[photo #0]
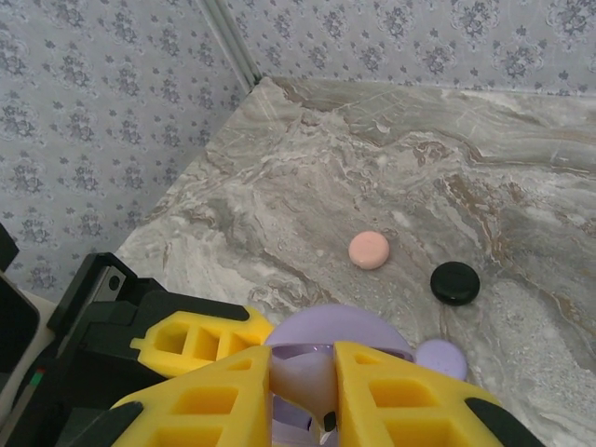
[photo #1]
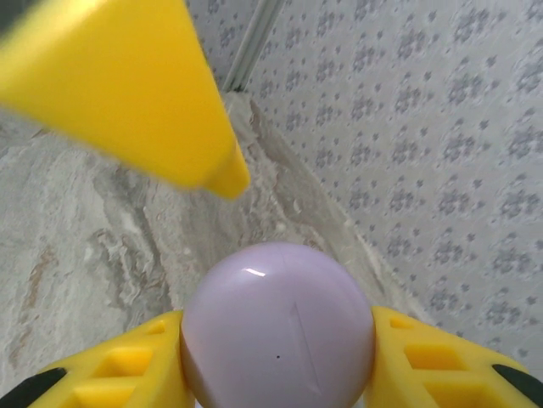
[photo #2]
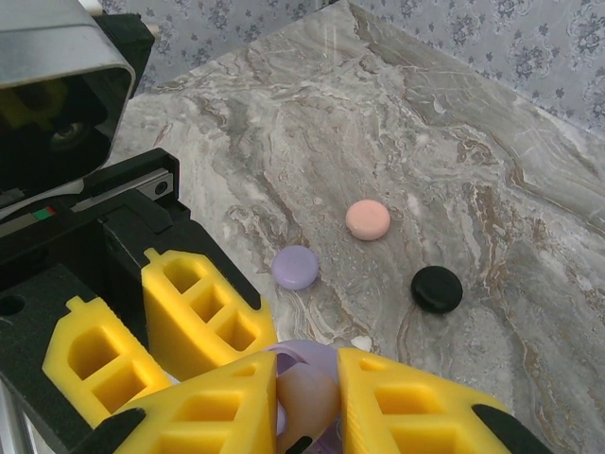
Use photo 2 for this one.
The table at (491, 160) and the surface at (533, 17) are 201 mm apart.
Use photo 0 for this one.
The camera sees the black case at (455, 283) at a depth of 380 mm.
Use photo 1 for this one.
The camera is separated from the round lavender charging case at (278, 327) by 76 mm.
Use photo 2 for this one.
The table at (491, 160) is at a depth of 465 mm.
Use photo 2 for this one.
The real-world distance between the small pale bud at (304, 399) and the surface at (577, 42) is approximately 568 mm.
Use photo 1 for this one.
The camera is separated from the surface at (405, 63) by 549 mm.
